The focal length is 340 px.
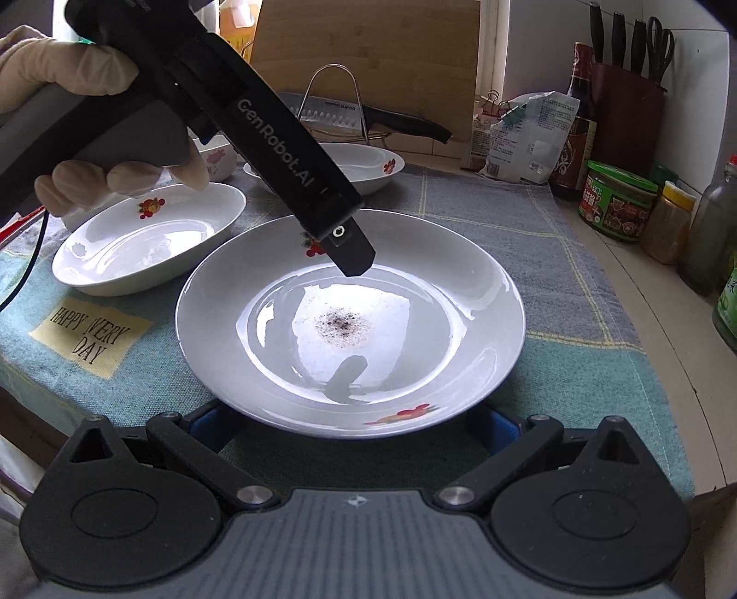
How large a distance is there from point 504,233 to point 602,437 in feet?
0.87

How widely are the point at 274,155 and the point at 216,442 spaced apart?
98mm

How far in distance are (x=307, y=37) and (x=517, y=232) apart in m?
0.43

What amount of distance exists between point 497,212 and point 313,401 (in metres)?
0.30

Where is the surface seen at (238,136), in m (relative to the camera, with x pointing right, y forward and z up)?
(-0.038, 0.094, 0.058)

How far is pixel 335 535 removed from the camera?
0.152 feet

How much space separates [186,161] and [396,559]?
0.15 meters

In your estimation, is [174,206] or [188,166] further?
[174,206]

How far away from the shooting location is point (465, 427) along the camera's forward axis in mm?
142

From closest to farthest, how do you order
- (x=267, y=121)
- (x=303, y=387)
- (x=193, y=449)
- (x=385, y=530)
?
1. (x=385, y=530)
2. (x=193, y=449)
3. (x=267, y=121)
4. (x=303, y=387)

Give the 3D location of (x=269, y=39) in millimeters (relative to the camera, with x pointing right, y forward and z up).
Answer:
(-142, 400, 442)

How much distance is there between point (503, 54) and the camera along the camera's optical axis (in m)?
0.40

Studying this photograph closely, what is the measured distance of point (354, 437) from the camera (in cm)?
10.2

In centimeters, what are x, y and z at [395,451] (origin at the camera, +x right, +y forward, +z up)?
(1.6, 13.5, -5.6)

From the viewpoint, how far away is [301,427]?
0.334 feet

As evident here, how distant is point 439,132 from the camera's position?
0.40m

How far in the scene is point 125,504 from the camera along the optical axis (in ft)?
0.15

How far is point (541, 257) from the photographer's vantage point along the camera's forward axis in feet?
0.88

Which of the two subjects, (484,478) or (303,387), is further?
(303,387)

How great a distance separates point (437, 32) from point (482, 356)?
18.80 inches

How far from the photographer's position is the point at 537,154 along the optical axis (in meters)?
0.38

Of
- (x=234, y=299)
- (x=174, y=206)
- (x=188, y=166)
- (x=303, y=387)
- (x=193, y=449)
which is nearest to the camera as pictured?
(x=193, y=449)

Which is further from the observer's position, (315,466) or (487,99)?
(487,99)
